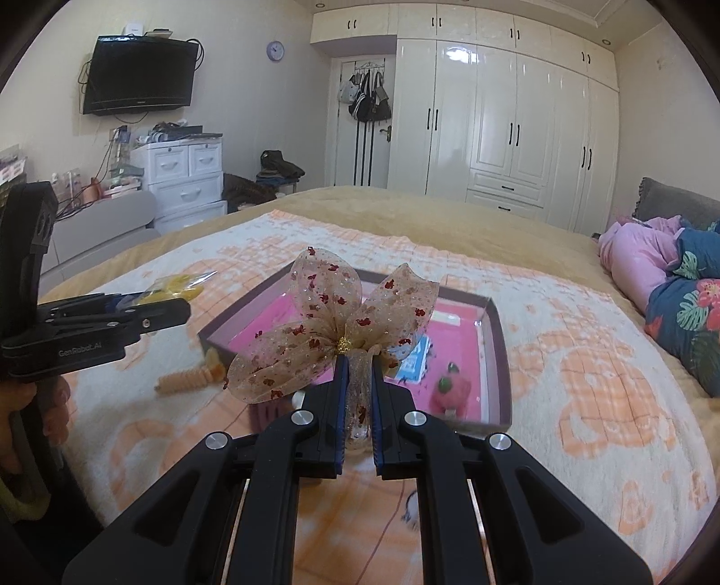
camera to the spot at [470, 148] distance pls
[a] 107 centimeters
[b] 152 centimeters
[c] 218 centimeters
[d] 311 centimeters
[c] 218 centimeters
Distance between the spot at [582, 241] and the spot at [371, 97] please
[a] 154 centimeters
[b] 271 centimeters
[b] 271 centimeters
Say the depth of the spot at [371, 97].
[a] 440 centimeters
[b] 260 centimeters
[b] 260 centimeters
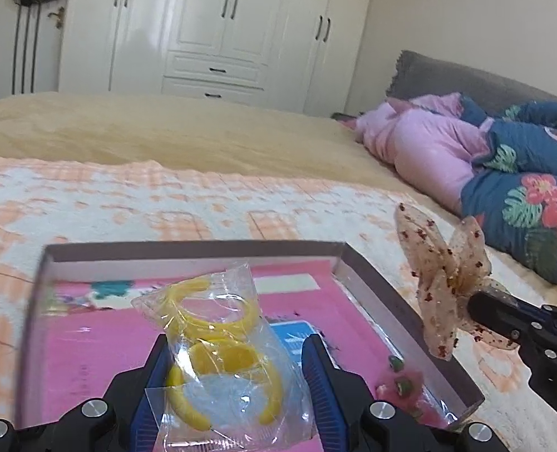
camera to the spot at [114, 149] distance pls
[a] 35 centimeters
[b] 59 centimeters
[b] 59 centimeters
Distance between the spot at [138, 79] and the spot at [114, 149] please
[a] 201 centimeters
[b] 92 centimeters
[a] 201 centimeters
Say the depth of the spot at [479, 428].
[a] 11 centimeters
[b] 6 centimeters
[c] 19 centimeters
[b] 6 centimeters
